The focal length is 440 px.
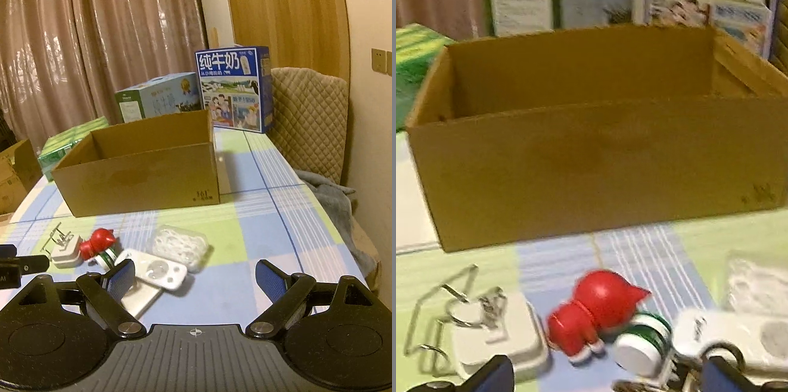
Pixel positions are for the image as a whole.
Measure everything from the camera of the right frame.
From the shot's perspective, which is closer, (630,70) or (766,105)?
(766,105)

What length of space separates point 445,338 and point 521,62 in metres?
0.327

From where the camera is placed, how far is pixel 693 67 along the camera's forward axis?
54.0 centimetres

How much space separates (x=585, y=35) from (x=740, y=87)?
0.612ft

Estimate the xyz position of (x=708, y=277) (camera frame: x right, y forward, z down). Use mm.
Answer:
(97, 356, 67)

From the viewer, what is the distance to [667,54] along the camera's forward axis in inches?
20.74

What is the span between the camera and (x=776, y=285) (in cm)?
31.5

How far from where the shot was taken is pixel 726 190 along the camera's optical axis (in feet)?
1.310

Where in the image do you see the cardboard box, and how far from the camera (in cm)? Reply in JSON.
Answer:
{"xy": [604, 157], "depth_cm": 35.5}

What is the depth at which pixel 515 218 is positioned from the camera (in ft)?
1.243

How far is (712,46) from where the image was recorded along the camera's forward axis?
52.5cm

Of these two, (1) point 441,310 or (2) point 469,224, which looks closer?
(1) point 441,310

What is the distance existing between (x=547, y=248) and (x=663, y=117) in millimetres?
152

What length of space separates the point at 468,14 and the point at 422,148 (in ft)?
4.194

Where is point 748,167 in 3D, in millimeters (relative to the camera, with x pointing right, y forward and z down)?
(140, 385, -28)

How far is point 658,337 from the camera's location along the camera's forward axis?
278 mm

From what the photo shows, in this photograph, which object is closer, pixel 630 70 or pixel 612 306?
pixel 612 306

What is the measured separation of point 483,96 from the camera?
523 millimetres
